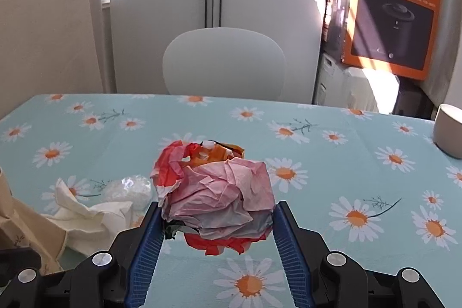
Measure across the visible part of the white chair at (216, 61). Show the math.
Real span: about 39.8 cm
Edge pixels: (162, 58), (285, 66)
Span in pixels = sqrt((285 - 162)^2 + (66 - 58)^2) = 123 px
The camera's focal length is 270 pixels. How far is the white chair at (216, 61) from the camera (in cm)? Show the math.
Depth = focal length * real span / span in pixels = 270 * 39.8 / 123 = 87.4 cm
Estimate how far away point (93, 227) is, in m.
0.190
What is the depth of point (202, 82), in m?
0.832
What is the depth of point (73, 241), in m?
0.186
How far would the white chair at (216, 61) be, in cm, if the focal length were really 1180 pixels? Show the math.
Depth = focal length * real span / span in pixels = 1180 * 39.8 / 123 = 381.8 cm
